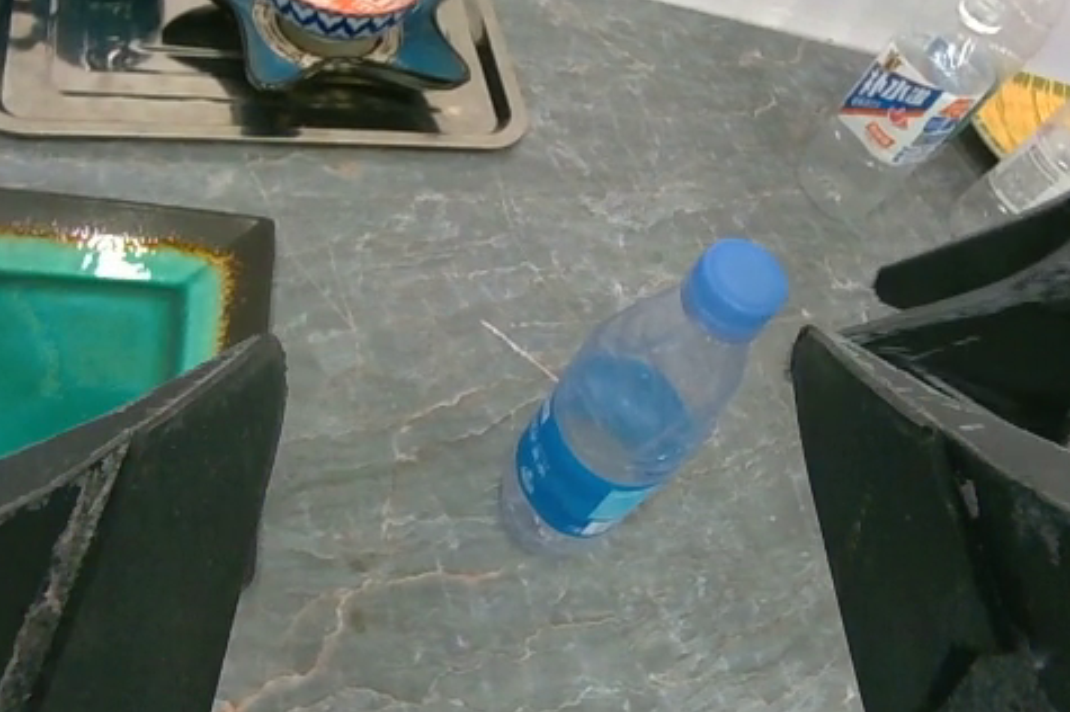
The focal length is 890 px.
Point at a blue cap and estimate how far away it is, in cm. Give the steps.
Pixel: (733, 289)
Edges: (701, 258), (769, 318)
Apparent size = sqrt((769 - 701)^2 + (318 - 258)^2) = 91 px
True size ≈ 3.0 cm
Depth = focal length * true size / apparent size = 890 * 3.0 / 91 = 29.3 cm
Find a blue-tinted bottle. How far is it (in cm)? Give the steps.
Pixel: (654, 377)
Edges: (579, 351), (703, 440)
Apparent size = sqrt((703 - 579)^2 + (440 - 351)^2) = 153 px
True size ≈ 6.1 cm
Depth = focal length * true size / apparent size = 890 * 6.1 / 153 = 35.5 cm
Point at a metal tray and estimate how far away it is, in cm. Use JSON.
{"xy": [57, 64], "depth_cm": 54.2}
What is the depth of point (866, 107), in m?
0.64
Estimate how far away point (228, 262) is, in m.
0.48
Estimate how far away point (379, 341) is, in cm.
49.8
